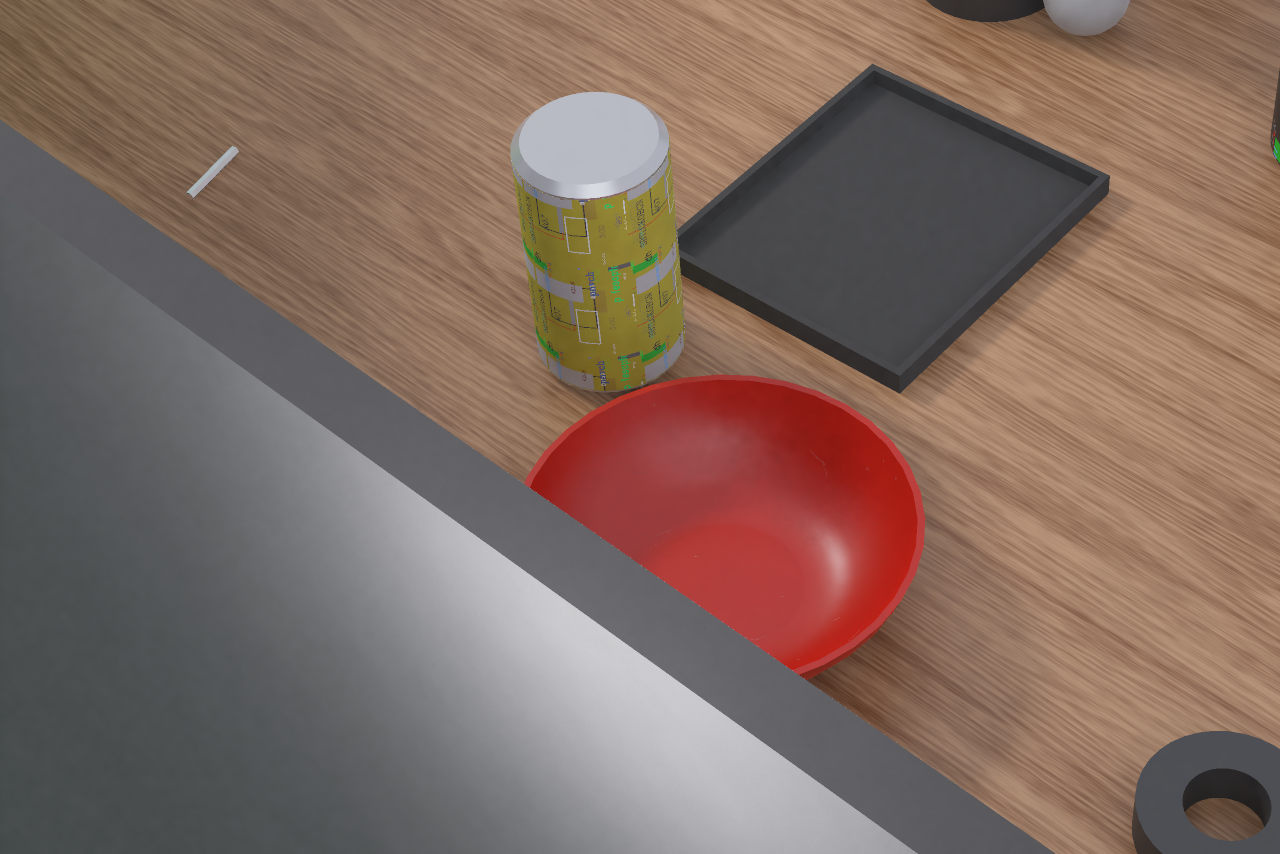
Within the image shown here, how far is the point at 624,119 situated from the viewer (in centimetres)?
108.6

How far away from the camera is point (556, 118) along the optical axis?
1.090 m

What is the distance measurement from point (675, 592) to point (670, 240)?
48.3 centimetres

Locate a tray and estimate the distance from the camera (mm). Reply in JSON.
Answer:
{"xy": [886, 225], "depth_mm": 1205}

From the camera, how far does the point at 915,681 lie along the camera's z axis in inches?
40.58

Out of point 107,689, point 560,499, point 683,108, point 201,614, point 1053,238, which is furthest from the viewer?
point 683,108

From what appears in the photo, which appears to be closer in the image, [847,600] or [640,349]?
[847,600]

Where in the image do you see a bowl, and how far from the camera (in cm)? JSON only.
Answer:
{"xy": [749, 507], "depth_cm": 109.2}

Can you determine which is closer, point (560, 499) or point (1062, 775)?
point (1062, 775)

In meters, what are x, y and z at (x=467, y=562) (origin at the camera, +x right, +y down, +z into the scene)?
(-0.044, 0.035, 0.668)

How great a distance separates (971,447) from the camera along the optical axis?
3.649 feet

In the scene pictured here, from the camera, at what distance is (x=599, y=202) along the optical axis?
1062 mm

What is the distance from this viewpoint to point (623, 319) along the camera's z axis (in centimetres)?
111.3

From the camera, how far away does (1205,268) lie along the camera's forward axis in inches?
46.27

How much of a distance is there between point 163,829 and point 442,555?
416mm

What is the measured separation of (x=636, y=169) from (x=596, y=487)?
0.132 metres

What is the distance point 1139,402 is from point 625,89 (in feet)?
1.041

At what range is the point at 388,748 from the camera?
796 millimetres

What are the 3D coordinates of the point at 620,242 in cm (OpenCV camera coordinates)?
(-0.8, -7.6, 108.1)
